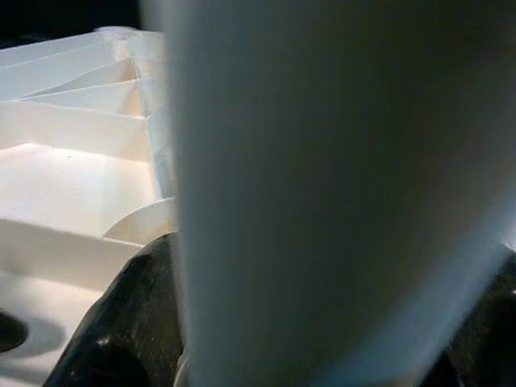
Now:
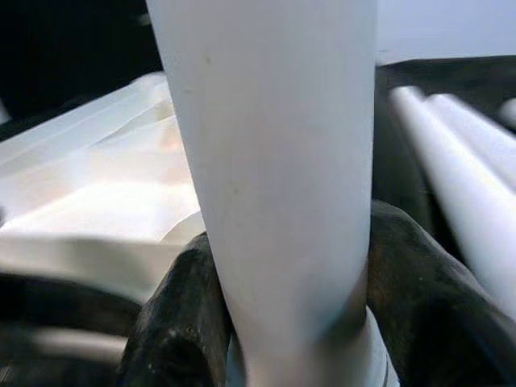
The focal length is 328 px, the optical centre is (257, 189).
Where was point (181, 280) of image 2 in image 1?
on the gripper
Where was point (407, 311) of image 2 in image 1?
moved
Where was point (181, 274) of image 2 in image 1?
on the gripper
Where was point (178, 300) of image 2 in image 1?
on the gripper
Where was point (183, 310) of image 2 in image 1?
on the gripper
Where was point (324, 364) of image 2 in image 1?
out of view
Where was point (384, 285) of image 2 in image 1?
on the gripper
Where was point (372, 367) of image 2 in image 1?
out of view
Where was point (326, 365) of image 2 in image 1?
out of view
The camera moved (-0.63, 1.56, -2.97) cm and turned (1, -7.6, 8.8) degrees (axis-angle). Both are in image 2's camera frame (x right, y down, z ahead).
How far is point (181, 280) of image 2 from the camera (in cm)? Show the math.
Same point in image 1: it moves with the camera, so can't triangulate
Depth by eye: about 6.6 cm
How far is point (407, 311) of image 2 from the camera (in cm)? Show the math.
Same point in image 1: it moved, so can't triangulate
Depth by eye: about 6.1 cm
